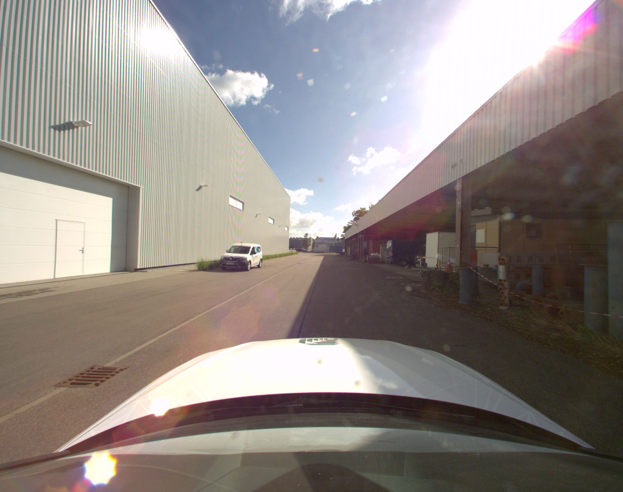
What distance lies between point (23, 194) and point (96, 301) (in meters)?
5.57

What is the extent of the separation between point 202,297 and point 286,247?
5055cm

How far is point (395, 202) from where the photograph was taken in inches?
618

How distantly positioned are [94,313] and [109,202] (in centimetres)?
859

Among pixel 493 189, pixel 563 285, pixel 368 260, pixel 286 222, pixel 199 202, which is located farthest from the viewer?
pixel 286 222

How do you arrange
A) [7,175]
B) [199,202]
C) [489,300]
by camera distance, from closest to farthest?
[489,300] → [7,175] → [199,202]

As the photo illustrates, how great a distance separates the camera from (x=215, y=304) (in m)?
6.96

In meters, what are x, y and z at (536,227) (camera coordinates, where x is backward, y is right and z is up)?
(-8.98, 8.54, 0.71)

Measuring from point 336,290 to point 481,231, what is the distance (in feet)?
22.0

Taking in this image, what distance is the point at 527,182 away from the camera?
12.2 m

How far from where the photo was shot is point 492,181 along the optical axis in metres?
12.9

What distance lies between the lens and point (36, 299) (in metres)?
6.33

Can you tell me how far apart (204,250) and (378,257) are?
16035mm

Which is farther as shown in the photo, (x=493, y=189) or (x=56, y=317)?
(x=493, y=189)

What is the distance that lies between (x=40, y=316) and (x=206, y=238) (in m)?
14.9

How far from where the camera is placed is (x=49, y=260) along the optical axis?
9.25 m

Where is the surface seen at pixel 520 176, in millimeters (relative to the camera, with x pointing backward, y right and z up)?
(-11784, 10387, 3389)

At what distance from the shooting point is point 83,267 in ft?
34.4

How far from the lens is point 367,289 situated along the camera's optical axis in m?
9.03

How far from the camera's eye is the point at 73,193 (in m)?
10.1

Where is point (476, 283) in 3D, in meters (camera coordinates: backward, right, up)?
(-7.62, 5.29, -1.19)

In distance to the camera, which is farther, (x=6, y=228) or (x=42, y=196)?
(x=42, y=196)

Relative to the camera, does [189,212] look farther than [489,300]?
Yes
